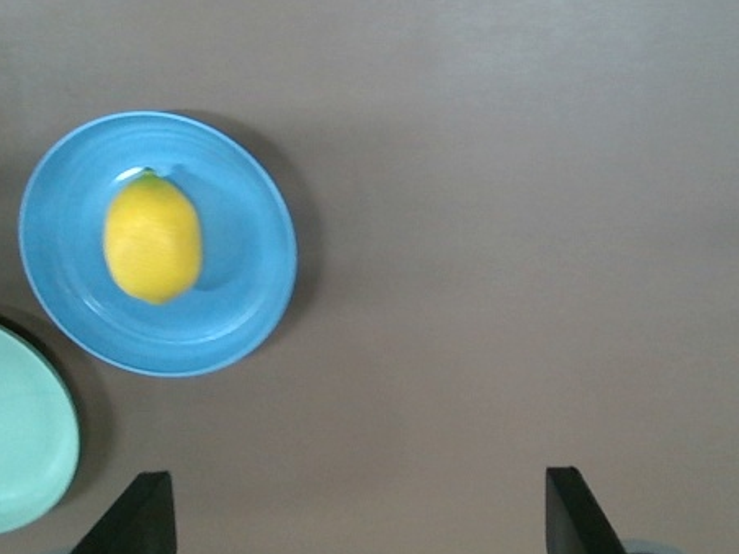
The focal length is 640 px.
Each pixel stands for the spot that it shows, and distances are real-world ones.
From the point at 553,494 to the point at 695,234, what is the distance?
0.384 metres

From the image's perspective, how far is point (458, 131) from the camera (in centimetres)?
44.5

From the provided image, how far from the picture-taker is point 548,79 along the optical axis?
0.429 meters

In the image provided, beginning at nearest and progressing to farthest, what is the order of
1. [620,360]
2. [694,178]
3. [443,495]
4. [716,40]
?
[716,40] < [694,178] < [620,360] < [443,495]

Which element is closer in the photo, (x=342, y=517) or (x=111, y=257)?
(x=111, y=257)

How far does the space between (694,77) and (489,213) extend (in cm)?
17.0

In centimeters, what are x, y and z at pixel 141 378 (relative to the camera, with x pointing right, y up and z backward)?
(-18.4, -8.1, -52.4)

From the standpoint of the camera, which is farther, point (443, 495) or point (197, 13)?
point (443, 495)

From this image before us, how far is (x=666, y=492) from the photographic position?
1.734ft

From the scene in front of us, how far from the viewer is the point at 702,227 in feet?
1.493

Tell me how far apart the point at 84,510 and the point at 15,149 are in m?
0.312

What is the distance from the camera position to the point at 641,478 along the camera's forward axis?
52.5cm

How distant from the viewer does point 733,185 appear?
0.444 meters

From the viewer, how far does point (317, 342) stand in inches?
19.84

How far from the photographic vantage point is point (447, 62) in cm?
43.0

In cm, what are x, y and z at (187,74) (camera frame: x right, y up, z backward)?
(-12.8, 14.3, -44.5)

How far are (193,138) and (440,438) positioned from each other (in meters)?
0.304

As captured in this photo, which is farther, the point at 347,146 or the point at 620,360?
the point at 620,360

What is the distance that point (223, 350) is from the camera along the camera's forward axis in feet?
1.611

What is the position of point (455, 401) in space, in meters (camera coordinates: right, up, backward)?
(0.070, -0.100, -0.513)

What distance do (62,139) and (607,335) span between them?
1.388 feet

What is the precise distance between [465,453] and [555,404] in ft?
0.278

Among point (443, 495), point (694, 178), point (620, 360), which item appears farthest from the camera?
point (443, 495)
